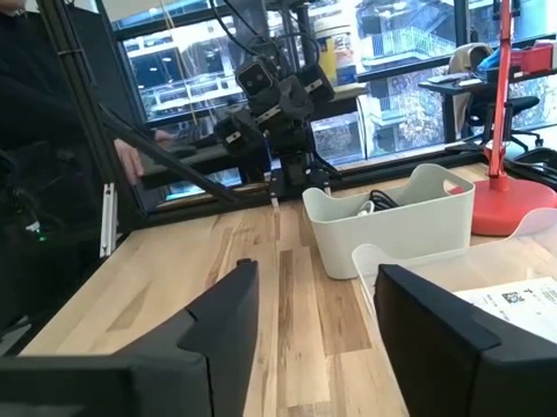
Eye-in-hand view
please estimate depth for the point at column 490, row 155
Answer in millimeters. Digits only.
526

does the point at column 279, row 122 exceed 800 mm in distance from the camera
no

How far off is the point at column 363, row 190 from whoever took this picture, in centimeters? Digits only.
73.8

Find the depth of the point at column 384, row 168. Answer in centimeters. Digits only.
79.7

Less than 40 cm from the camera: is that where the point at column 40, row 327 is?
no

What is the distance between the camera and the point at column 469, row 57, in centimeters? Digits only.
307.5

